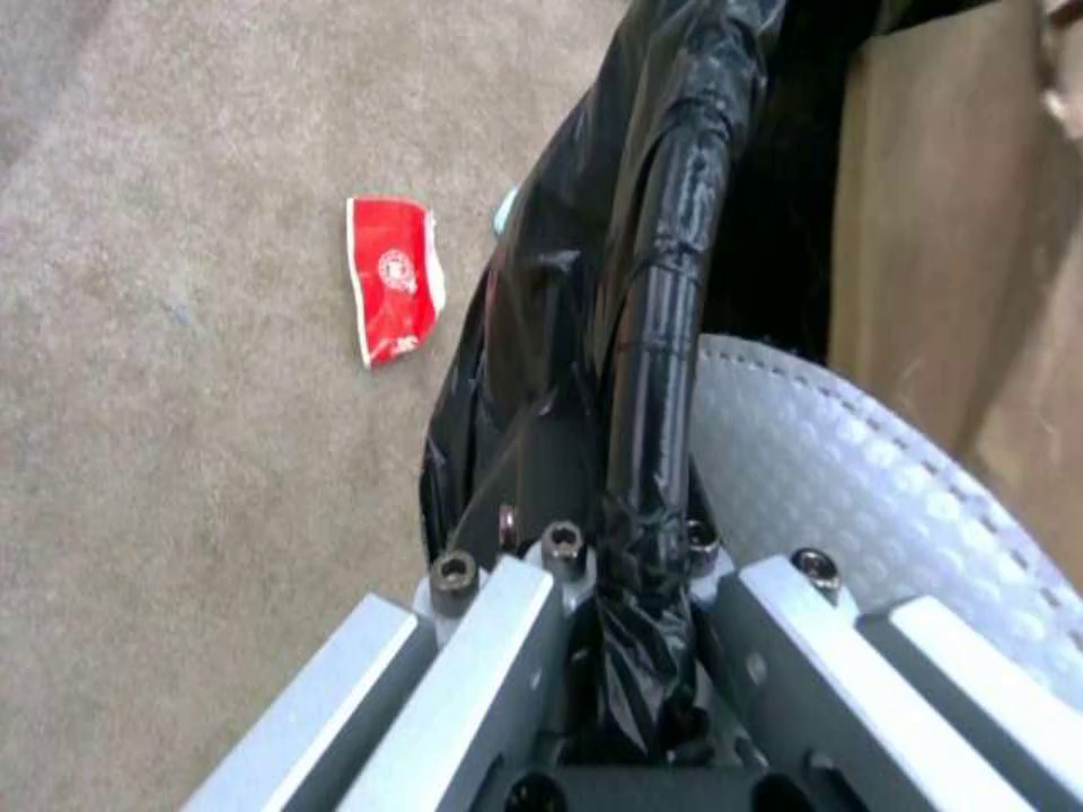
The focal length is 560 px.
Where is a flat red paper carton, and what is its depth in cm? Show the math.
Pixel: (393, 279)
Endpoints: (352, 284), (442, 272)
Apparent size = √((442 − 352)² + (284 − 272)²) = 91 px
Real size ≈ 10.2 cm
Distance from the camera = focal length × real size / apparent size = 560 × 10.2 / 91 = 62.8 cm
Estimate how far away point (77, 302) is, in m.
0.475
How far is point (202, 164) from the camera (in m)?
0.581
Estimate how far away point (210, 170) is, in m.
0.582
